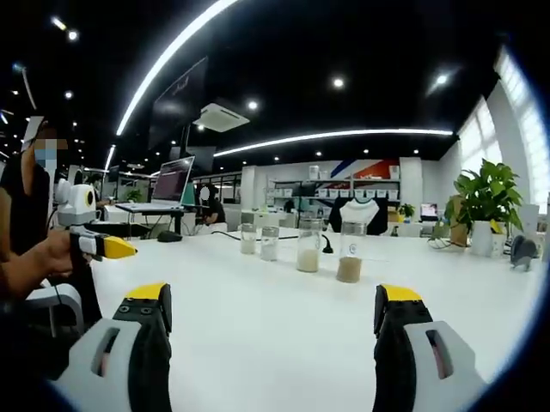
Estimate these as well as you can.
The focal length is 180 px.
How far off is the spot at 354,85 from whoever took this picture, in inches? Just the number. 89.7
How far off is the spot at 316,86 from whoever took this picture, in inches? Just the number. 98.1
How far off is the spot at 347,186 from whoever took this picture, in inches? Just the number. 194.6
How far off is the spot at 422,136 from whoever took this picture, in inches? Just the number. 126.4
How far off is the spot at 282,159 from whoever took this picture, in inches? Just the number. 239.8
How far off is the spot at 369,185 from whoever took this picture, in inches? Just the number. 178.9
